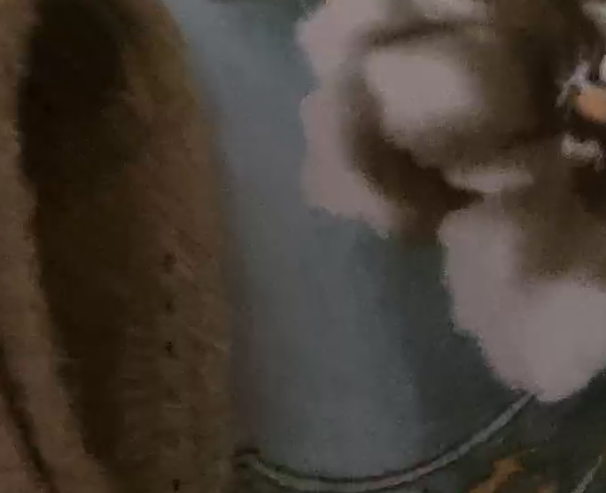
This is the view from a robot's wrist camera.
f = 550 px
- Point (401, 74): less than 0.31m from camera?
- yep
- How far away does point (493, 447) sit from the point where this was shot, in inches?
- 4.5in
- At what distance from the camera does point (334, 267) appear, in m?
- 0.128m
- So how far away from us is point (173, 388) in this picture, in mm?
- 114mm
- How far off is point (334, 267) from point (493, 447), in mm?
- 56mm
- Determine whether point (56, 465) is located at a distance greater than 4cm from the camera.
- yep
